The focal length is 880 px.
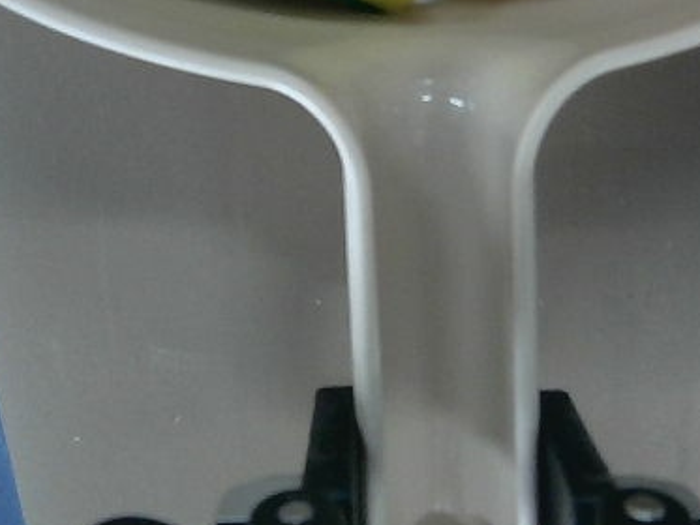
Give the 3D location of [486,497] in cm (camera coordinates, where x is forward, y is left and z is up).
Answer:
(15.7, -2.4, -4.2)

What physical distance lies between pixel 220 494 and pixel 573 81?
0.520 feet

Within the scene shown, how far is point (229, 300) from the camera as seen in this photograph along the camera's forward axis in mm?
223

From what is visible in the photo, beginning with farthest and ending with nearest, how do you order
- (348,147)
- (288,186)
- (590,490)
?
(288,186) > (348,147) > (590,490)

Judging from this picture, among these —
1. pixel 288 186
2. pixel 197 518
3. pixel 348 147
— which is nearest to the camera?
pixel 348 147

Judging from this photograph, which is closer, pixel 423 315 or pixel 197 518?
pixel 423 315

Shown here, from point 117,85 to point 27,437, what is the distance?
0.10 metres

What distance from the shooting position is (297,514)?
0.365 ft

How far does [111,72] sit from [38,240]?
47 mm

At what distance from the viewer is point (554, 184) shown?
0.691 feet

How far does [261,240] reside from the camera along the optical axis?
0.22 metres

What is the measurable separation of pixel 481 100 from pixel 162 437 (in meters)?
0.14

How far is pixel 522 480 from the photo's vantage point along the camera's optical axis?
0.15 m

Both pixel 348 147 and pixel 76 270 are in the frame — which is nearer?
pixel 348 147

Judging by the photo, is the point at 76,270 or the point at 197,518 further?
the point at 197,518

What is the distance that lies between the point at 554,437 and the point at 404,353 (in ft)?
0.10

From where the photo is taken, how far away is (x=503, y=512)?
0.15 m

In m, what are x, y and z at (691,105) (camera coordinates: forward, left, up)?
(0.203, -0.081, 0.037)

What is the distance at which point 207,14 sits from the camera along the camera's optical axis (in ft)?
0.54

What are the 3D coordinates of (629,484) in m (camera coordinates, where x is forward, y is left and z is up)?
(0.120, -0.038, -0.030)

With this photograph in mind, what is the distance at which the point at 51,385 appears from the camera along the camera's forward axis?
9.15 inches

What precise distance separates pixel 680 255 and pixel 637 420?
4.8cm

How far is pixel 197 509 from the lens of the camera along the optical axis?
0.809 feet
